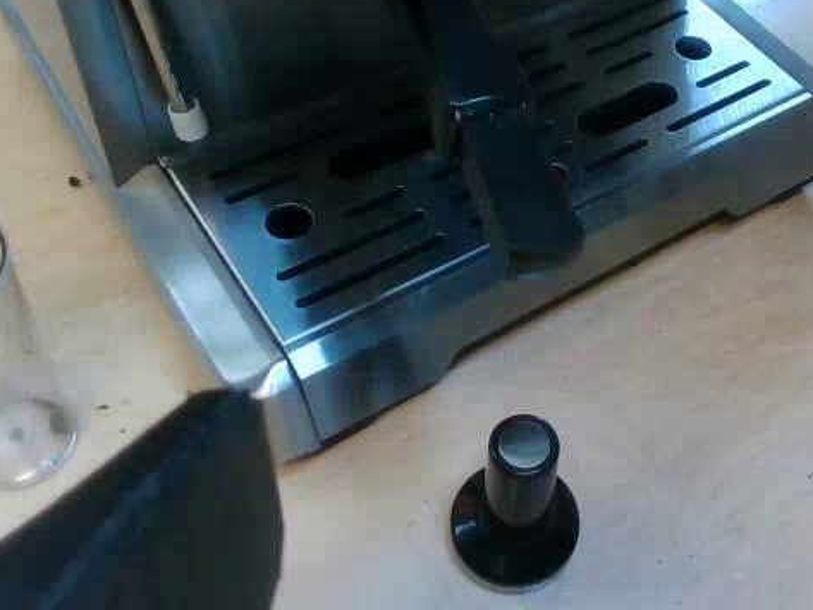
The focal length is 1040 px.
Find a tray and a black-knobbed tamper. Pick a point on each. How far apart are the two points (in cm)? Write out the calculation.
Tray: pixel (366, 243), depth ≈ 42.0 cm
Black-knobbed tamper: pixel (514, 504), depth ≈ 36.6 cm
Difference in the image plane ≈ 11.0 cm
Depth difference = 42.0 − 36.6 = 5.4 cm
Straight-line distance = √(difference in the image plane² + depth difference²) = √(11.0² + 5.4²) = 12.3 cm
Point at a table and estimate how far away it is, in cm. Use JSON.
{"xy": [769, 335], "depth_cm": 47.8}
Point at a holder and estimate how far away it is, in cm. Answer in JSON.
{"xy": [485, 138], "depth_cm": 27.1}
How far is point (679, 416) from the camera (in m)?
0.45
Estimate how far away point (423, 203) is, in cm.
43.4
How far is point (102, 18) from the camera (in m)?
0.38
